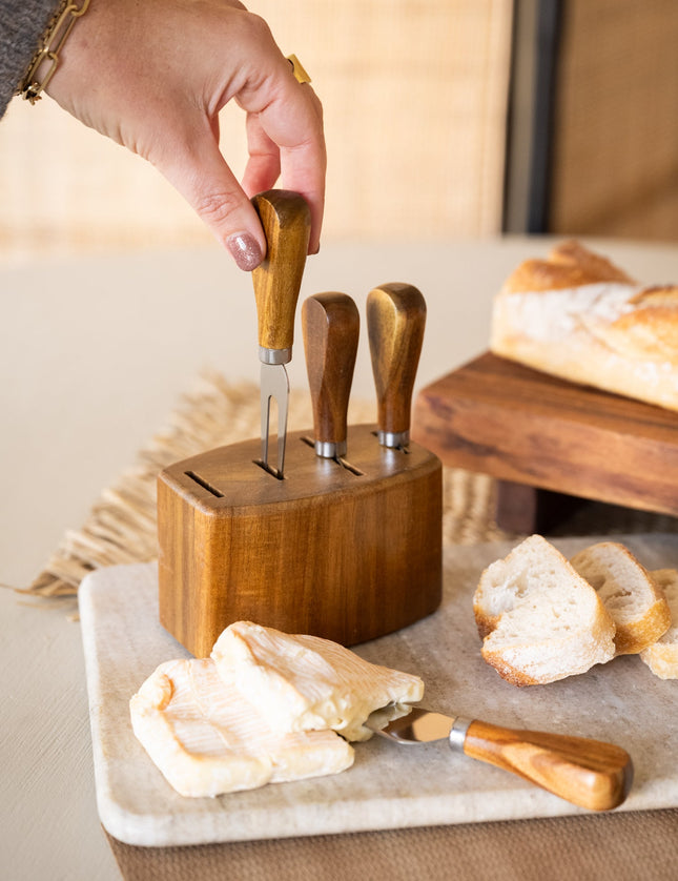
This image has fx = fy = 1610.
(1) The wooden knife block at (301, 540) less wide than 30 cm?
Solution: yes
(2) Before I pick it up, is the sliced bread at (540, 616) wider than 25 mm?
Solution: yes
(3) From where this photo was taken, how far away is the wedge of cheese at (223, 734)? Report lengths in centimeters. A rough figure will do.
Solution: 64 cm
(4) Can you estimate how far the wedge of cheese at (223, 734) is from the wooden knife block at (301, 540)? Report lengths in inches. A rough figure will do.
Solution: 4 in
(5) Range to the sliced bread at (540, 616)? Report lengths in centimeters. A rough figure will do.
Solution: 72 cm
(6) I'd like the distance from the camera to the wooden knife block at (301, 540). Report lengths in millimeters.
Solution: 721 mm
